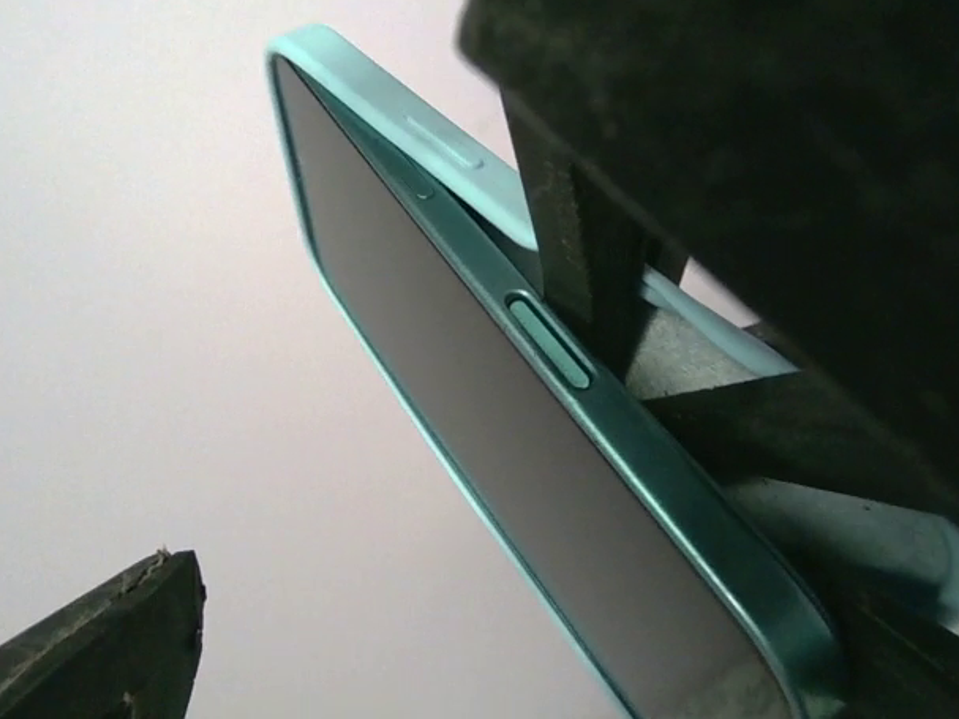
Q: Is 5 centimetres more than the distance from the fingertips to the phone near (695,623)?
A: yes
